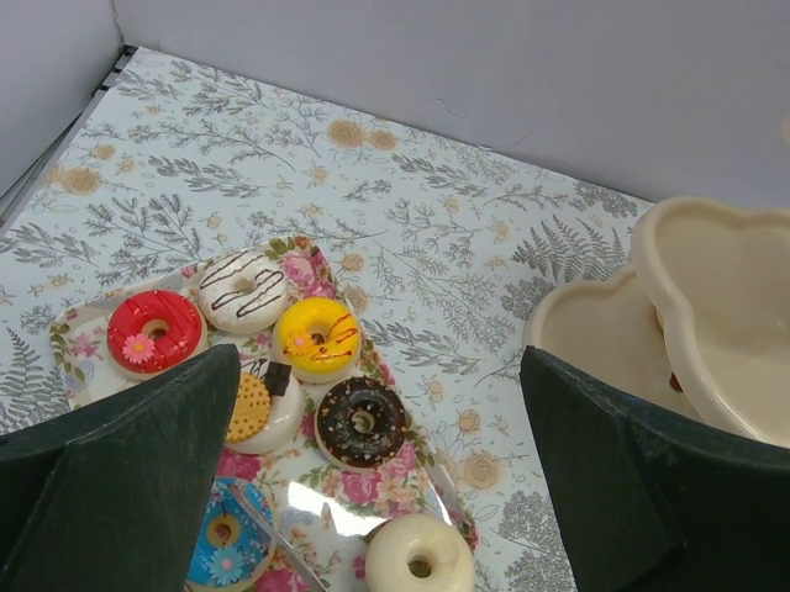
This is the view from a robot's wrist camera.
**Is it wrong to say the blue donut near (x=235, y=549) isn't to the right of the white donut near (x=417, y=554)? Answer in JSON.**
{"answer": "no"}

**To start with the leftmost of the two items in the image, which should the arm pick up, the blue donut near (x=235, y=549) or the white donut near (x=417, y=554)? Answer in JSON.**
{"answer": "the blue donut"}

